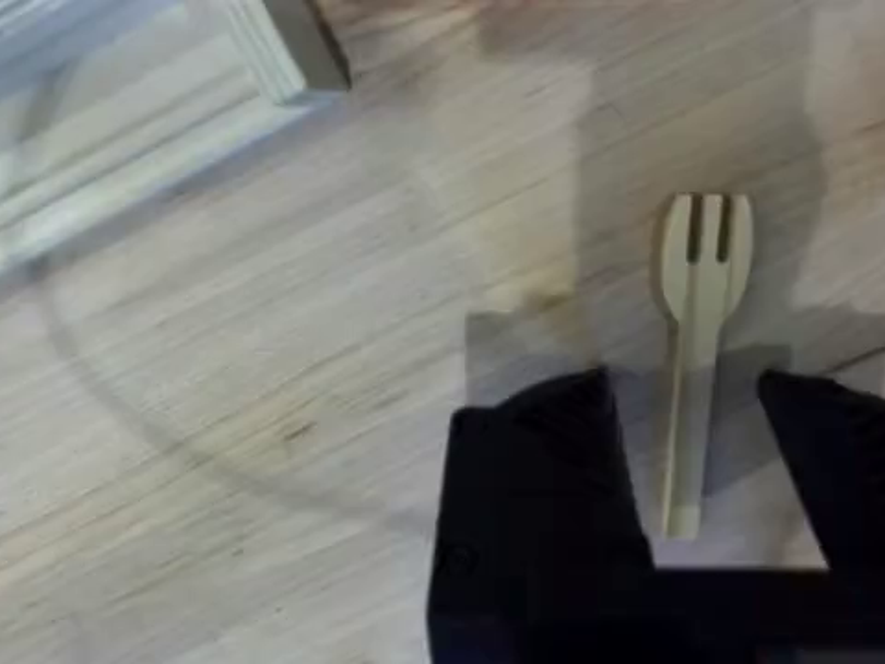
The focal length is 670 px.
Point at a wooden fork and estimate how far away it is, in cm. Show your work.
Position in the image: (697, 332)
Edges: (704, 192), (704, 473)
Apparent size = 473 - 192 = 281 px
True size ≈ 9.0 cm
Depth = focal length × true size / apparent size = 670 × 9.0 / 281 = 21.5 cm
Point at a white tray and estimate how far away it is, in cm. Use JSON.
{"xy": [115, 111], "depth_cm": 16.9}
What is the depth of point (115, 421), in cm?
20.6
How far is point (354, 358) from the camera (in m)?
0.202
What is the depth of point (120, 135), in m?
0.171
